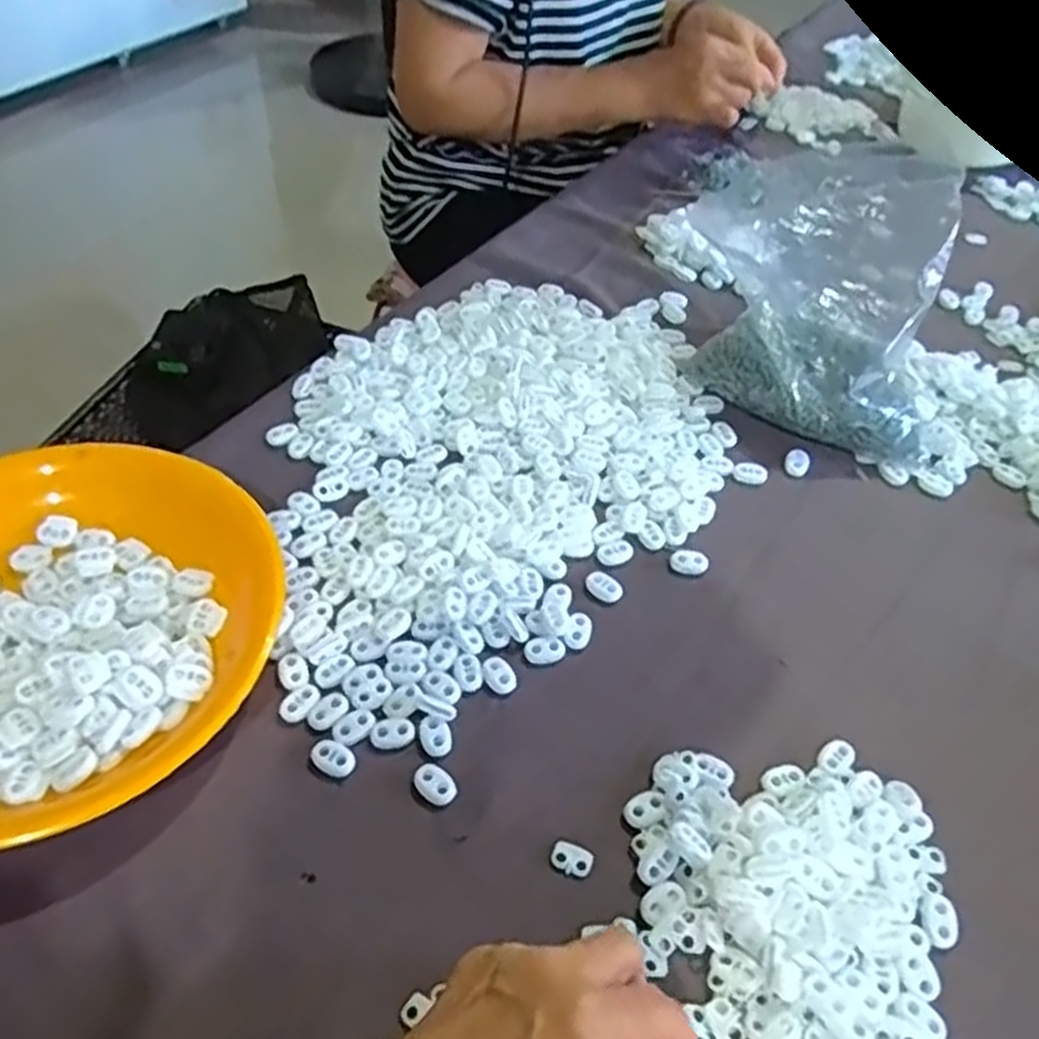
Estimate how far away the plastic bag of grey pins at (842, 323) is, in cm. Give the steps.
Edges: (873, 145), (873, 461)
True span: about 22.5 cm
Span in the image = 461 - 145 = 316 px
Focal length: about 850 px
Depth = focal length * true span / span in the image = 850 * 22.5 / 316 = 60.5 cm
